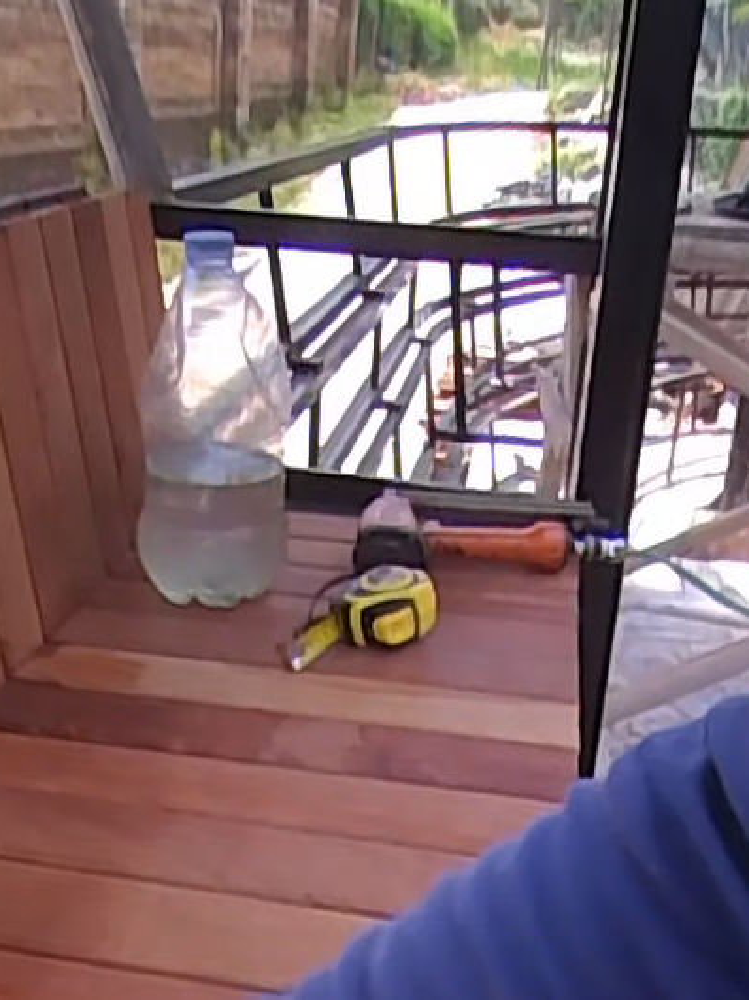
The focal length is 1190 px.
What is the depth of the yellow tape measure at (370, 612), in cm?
95.2
